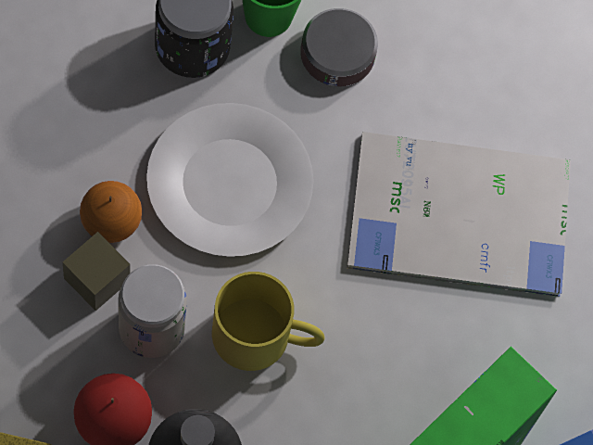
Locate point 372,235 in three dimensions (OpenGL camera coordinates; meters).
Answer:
(0.082, -0.014, -2.167)

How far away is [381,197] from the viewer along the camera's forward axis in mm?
2184

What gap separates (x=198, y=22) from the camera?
214.0cm

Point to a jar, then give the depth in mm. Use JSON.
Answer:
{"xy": [152, 311], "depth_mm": 2012}

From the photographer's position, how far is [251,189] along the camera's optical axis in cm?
218.3

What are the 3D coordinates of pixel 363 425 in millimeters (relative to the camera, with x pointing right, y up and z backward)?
(71, -213, -2097)

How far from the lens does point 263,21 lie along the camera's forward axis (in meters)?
2.215

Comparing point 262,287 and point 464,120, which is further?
point 464,120

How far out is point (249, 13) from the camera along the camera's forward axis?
221.5cm

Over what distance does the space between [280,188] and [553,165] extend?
12.04 inches

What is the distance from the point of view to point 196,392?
2096mm

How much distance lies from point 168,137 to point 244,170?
0.091 m

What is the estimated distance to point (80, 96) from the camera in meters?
2.214

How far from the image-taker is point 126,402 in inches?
79.19

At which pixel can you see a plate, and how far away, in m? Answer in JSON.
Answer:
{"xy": [230, 179], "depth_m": 2.186}

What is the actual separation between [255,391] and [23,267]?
28.2cm

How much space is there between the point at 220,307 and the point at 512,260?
12.80 inches

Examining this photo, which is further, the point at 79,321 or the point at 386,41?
the point at 386,41
